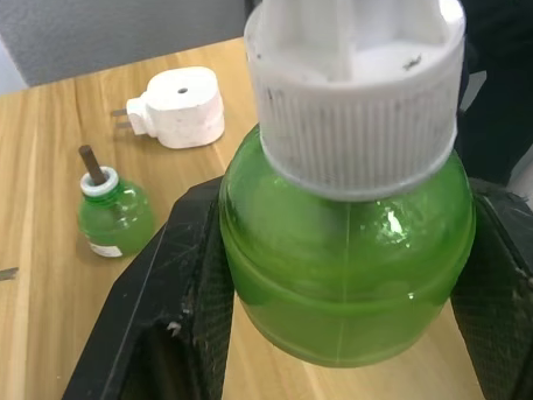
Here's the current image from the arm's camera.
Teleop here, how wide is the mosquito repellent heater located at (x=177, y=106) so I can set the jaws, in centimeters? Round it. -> 8 cm
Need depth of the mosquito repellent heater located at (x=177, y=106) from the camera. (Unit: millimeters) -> 350 mm
